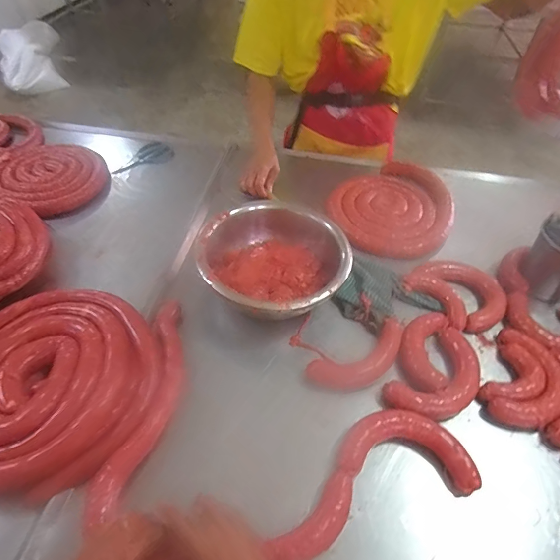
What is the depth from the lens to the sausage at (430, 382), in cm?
68.4
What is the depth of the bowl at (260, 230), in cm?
77.5
